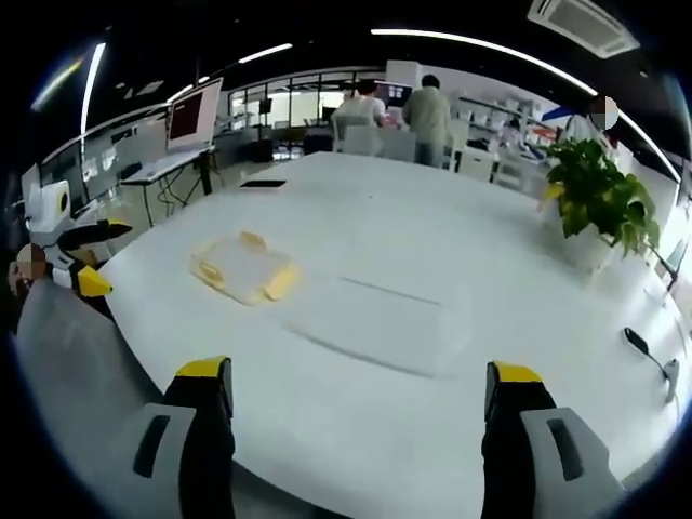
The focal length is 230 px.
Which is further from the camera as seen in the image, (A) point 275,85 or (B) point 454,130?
(A) point 275,85

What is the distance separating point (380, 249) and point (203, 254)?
0.32 meters

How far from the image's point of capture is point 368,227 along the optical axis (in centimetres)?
44.7

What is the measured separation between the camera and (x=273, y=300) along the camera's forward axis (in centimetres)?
27.9

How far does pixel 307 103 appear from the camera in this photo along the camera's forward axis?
13.432 ft

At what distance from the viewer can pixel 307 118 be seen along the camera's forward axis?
4.27 meters

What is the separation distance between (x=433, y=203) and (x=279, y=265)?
44.9cm

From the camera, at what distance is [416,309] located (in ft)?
0.92

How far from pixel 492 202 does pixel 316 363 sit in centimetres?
75.4

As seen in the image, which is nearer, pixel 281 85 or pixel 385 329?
pixel 385 329

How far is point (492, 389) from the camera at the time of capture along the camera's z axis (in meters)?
0.08

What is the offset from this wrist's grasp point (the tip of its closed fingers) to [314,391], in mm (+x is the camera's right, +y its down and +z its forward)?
(-49, 66, 62)

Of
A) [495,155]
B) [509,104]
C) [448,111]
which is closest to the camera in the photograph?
[448,111]

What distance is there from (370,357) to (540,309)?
0.957 ft

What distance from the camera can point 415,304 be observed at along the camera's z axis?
11.37 inches

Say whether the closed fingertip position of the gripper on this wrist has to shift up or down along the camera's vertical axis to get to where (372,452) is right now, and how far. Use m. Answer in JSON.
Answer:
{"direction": "down", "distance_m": 0.104}

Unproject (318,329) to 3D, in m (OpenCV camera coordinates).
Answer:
(-0.040, 0.075, 0.250)

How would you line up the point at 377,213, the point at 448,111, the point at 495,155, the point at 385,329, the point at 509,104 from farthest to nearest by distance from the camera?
the point at 509,104 → the point at 495,155 → the point at 448,111 → the point at 377,213 → the point at 385,329

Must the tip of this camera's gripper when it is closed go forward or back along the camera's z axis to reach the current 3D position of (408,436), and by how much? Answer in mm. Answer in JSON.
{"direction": "forward", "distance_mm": 28}

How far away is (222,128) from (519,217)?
6.12 metres

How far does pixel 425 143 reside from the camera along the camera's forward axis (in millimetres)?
2199

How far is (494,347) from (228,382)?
0.28m

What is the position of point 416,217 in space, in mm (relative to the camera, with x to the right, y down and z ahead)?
(143, -104, 502)

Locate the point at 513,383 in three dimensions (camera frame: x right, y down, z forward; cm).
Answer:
(7.0, 5.3, 7.2)

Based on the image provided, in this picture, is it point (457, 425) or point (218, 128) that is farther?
point (218, 128)

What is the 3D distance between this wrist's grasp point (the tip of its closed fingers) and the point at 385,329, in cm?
13.1

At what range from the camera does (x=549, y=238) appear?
0.50m
